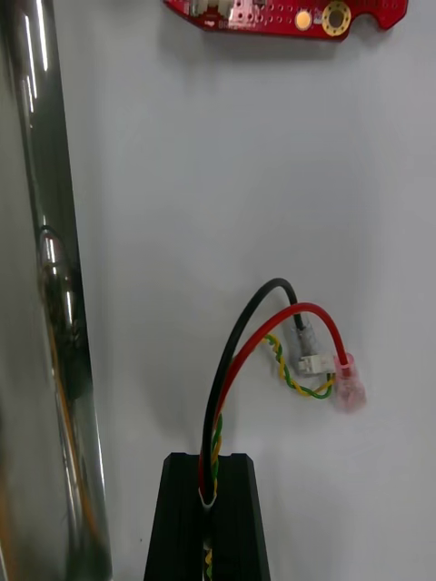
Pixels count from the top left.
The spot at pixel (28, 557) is 2 cm above the work surface.
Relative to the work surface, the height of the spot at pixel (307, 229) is 0 cm.
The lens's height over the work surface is 10 cm.
